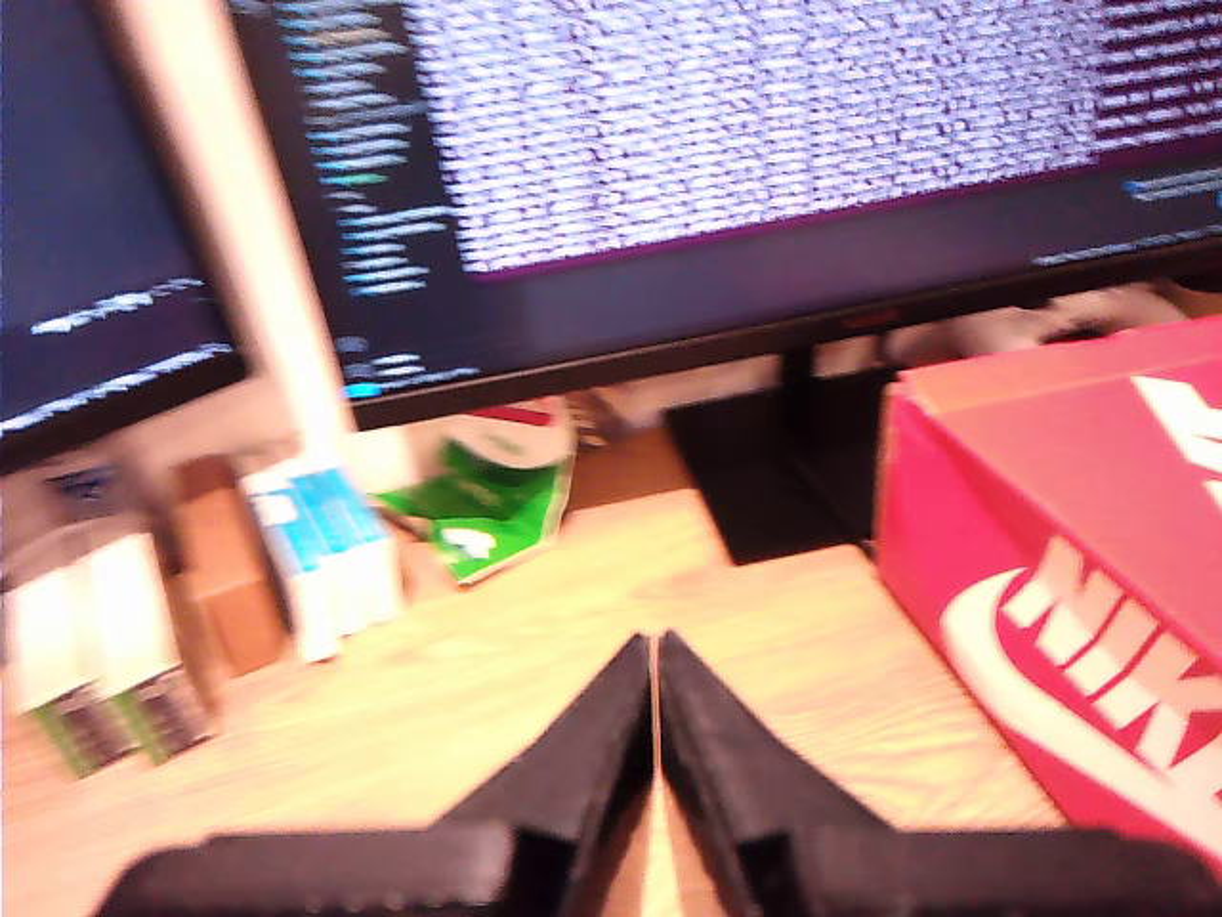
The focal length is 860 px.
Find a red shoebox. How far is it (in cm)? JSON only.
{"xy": [1051, 497], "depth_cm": 32.2}
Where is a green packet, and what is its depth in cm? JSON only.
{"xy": [485, 514], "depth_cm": 54.4}
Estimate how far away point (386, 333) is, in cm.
41.2
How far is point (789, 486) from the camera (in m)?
0.54
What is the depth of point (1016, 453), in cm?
34.9
